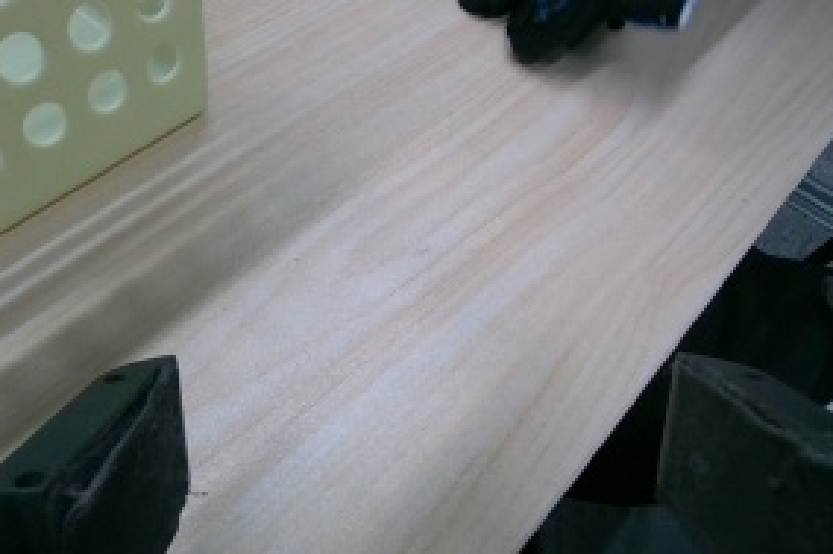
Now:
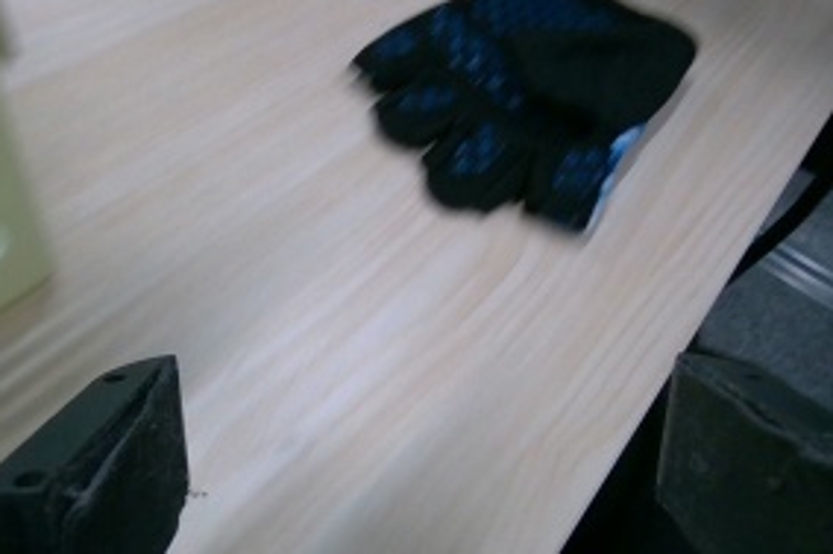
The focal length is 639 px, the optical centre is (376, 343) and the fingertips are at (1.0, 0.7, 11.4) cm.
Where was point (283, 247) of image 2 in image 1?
[402, 100]
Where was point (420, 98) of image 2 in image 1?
out of view
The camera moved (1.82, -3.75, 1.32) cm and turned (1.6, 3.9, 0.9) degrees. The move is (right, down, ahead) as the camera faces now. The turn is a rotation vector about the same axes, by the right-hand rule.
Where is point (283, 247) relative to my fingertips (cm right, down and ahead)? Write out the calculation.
In image 1: (402, 100)
Lens distortion: small
With the camera's turn undone = (402, 100) rotated by (-1.6, -3.9, -0.9) degrees = (355, 120)
Parallax in y = 120 − 247 = -127 px
Pixels from centre = 120 − 343 = -223 px
Depth = (focal length × move down − pixels from centre × move ahead) ÷ parallax = (639 × (-3.75) − (-223) × 1.32) ÷ (-127) = (-2396.25 − (-294.36)) ÷ (-127) = -2101.89 ÷ (-127) = 16.6 cm
Right of the camera = (x − centre x) × depth ÷ focal length = (283 − 376) × 16.6 ÷ 639 = -2.4 cm
Down from the camera = (y − centre y) × depth ÷ focal length = (247 − 343) × 16.6 ÷ 639 = -2.5 cm
From the fingertips = (right, down, depth) − fingertips = (-2.4, -2.5, 16.6) − (1.0, 0.7, 11.4) = (-3.4, -3.2, 5.2) cm
Between the fingers? no
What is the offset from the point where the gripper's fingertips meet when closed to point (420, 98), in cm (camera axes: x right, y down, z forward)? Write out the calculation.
In image 1: out of view, so can't triangulate
Estimated depth ≈ 20.0 cm
Right of the camera = (x − centre x) × depth ÷ focal length = (420 − 376) × 20.0 ÷ 639 = 1.4 cm
Down from the camera = (y − centre y) × depth ÷ focal length = (98 − 343) × 20.0 ÷ 639 = -7.7 cm
From the fingertips = (right, down, depth) − fingertips = (1.4, -7.7, 20.0) − (1.0, 0.7, 11.4) = (0.4, -8.4, 8.6) cm
Between the fingers? no
